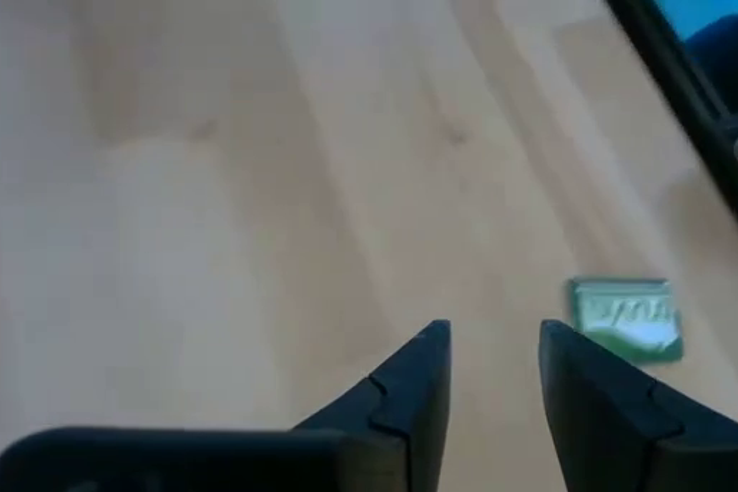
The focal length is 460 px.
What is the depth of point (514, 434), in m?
0.19
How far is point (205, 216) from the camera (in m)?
0.20
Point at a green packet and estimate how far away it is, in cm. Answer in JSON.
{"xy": [625, 313], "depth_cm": 21.1}
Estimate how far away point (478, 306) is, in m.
0.21
